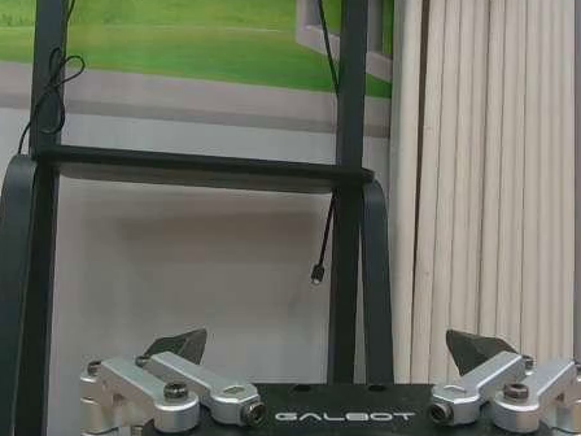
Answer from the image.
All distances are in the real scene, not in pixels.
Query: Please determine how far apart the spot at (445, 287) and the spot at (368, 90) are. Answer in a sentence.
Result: The spot at (368, 90) lies at a distance from the spot at (445, 287) of about 44.0 cm.
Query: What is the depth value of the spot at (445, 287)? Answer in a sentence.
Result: The spot at (445, 287) lies at roughly 93.5 cm from the camera.
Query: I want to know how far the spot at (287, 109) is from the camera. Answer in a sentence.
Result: The camera's distance to the spot at (287, 109) comes out to 103.6 cm.
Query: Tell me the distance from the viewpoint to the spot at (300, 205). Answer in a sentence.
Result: The camera depth at the spot at (300, 205) is 103.9 cm.
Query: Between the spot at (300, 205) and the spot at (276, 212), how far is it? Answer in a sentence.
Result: As the crow flies, the spot at (276, 212) to the spot at (300, 205) is 5.0 cm.
